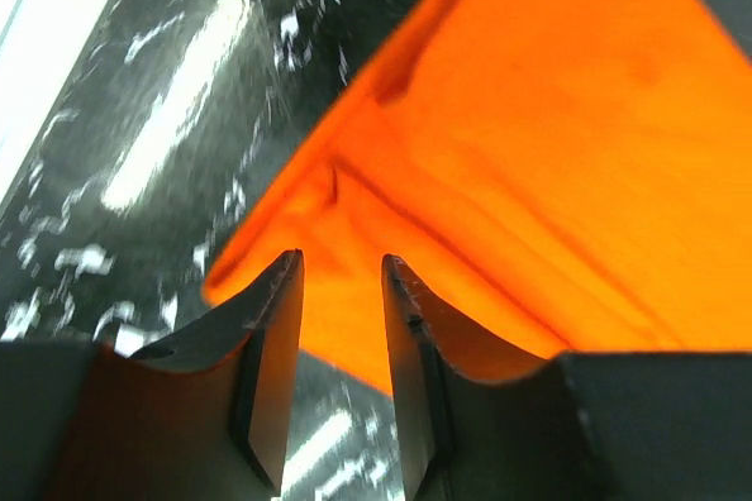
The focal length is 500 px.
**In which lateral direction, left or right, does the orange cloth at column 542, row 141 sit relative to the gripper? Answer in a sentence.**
For alignment with the orange cloth at column 542, row 141, the direction of travel is right.

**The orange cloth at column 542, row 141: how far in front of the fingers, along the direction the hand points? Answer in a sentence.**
To be level with the orange cloth at column 542, row 141, the gripper must still advance 0.066 m.

